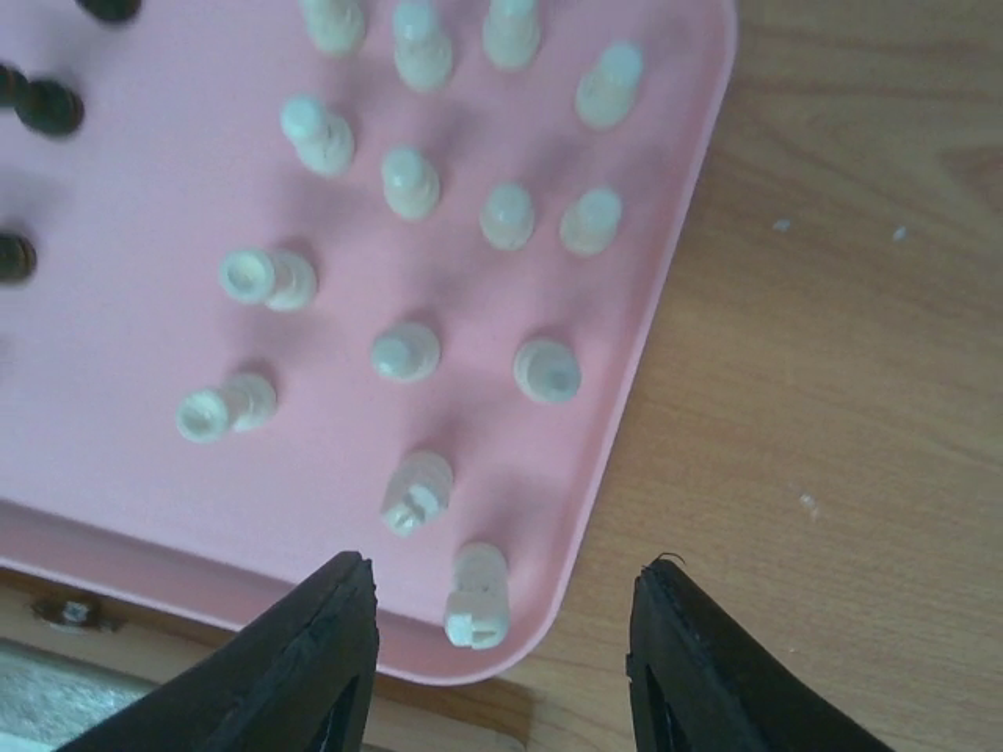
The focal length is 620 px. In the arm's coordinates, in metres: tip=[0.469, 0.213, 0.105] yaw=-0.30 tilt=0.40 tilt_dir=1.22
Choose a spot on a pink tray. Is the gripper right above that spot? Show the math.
Pink tray: at (179, 173)
Going straight down, the gripper lands at: (504, 476)
Offset right in the image ≈ -0.093 m
Offset up in the image ≈ 0.087 m
Image right, in the arm's axes = (cos(yaw), sin(yaw)) = (cos(-0.30), sin(-0.30)) = (0.955, -0.296)
Image up, in the arm's axes = (-sin(yaw), cos(yaw)) = (0.296, 0.955)
Move = offset right × image right + offset up × image up = -0.093 × (0.955, -0.296) + 0.087 × (0.296, 0.955) = (-0.063, 0.111) m
Target = tip + move = (0.469, 0.213) + (-0.063, 0.111) = (0.406, 0.324) m
Distance to move = √((-0.063)² + 0.111²) = 0.128 m
Lined up (within 0.02 m)? 0.128 ≥ 0.02, so no
